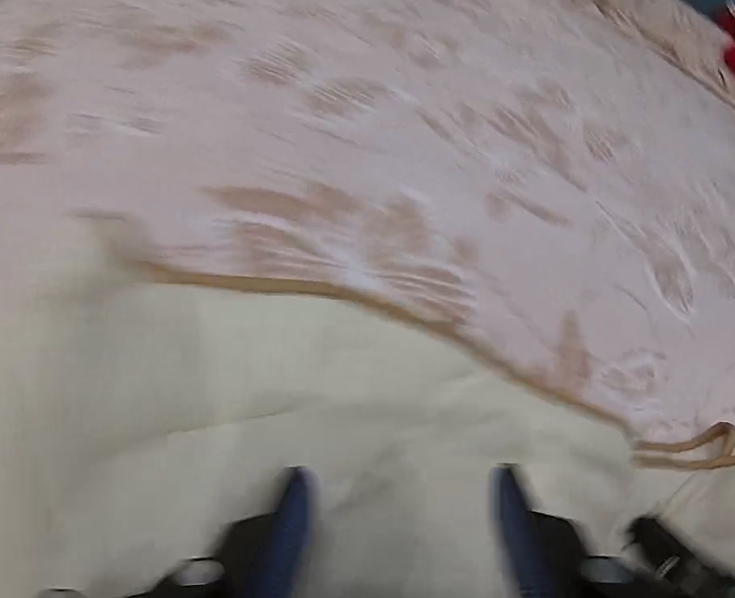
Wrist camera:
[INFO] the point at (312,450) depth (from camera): 18.7 centimetres
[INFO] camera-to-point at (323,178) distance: 29.3 centimetres
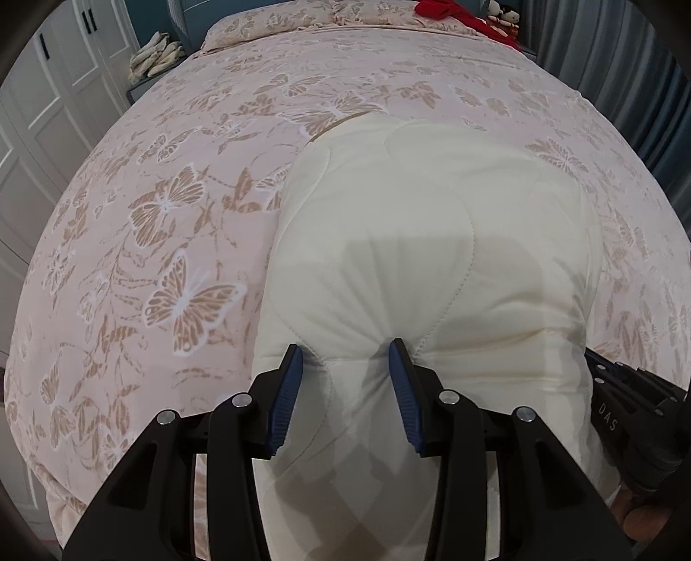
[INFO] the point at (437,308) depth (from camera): 12.1 centimetres
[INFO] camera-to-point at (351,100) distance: 37.3 centimetres
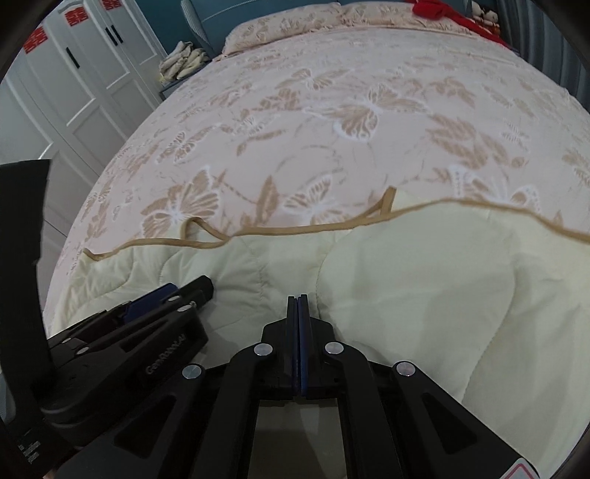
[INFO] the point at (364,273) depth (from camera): 11.4 centimetres
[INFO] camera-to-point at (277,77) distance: 41.2 centimetres
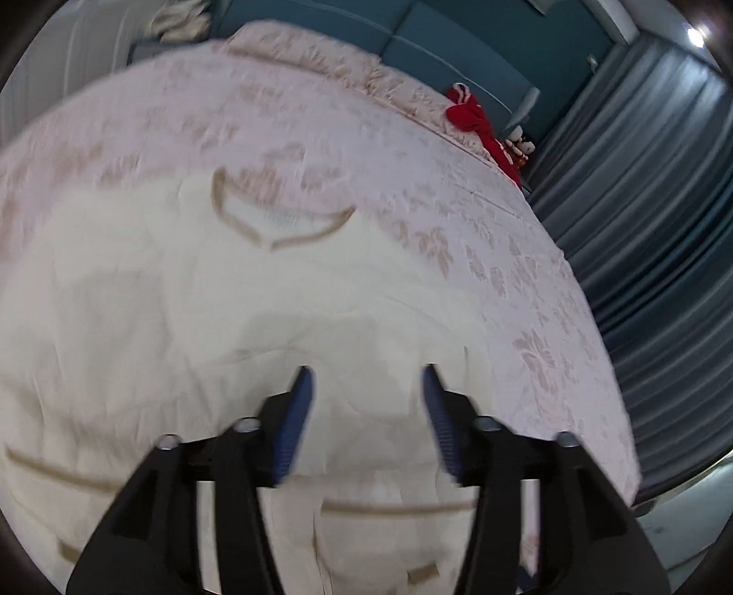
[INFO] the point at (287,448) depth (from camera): 7.3 centimetres
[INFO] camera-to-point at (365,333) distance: 28.3 centimetres
